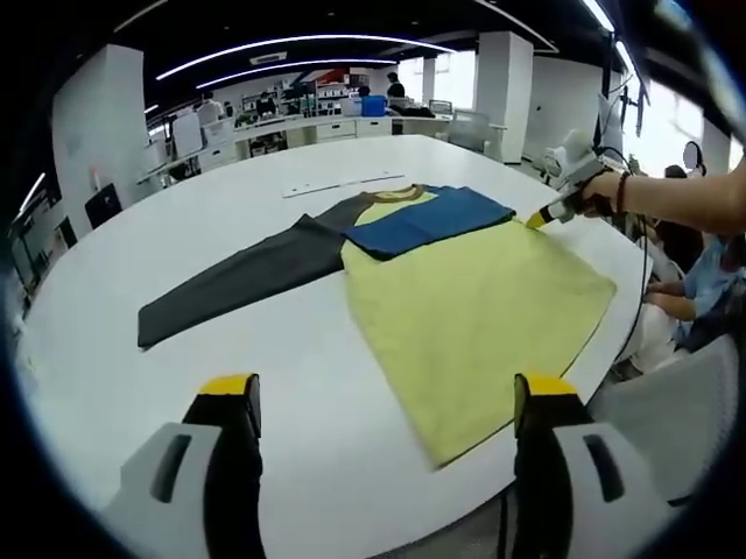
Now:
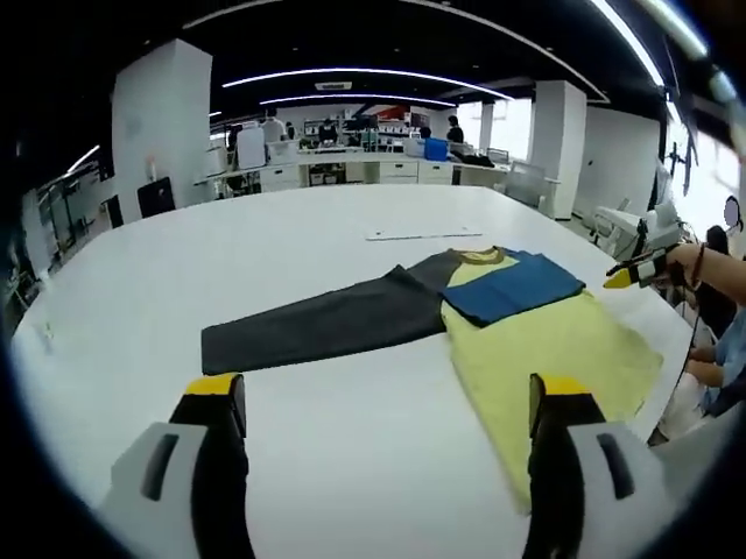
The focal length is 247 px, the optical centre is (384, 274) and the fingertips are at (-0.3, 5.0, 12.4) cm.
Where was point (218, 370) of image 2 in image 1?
[151, 341]
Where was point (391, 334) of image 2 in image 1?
[290, 278]
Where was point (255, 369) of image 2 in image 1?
[180, 332]
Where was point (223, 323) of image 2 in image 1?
[155, 300]
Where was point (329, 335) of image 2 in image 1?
[238, 289]
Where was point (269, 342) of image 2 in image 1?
[190, 306]
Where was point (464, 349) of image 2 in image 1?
[361, 284]
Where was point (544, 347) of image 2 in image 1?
[460, 276]
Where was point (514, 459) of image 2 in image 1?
[414, 400]
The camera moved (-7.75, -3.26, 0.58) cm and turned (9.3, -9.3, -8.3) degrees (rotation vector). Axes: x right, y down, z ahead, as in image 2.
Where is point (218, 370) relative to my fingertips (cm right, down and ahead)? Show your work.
Match in image 1: (151, 341)
Lens distortion: too large to triangulate
Estimated depth ≈ 21.5 cm
Right of the camera ≈ -18.7 cm
Down from the camera ≈ 10.8 cm
Offset = (right, down, depth) − fingertips = (-18.7, 10.8, 21.5) − (-0.3, 5.0, 12.4) = (-18.4, 5.8, 9.1) cm
Would closing now pinch that exact spot? no
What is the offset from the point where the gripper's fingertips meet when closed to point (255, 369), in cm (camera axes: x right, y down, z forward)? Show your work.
Match in image 1: (180, 332)
Lens distortion: too large to triangulate
Estimated depth ≈ 22.9 cm
Right of the camera ≈ -14.1 cm
Down from the camera ≈ 10.5 cm
Offset = (right, down, depth) − fingertips = (-14.1, 10.5, 22.9) − (-0.3, 5.0, 12.4) = (-13.8, 5.5, 10.5) cm
Would closing now pinch that exact spot? no
